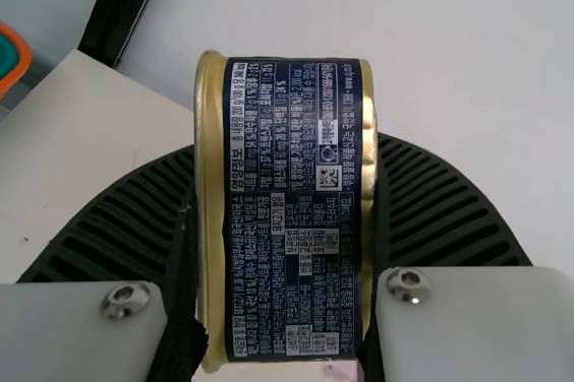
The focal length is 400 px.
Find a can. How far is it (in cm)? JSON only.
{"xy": [286, 131], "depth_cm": 10.3}
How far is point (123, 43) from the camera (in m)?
0.438
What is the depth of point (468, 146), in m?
0.564
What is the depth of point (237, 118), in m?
0.102
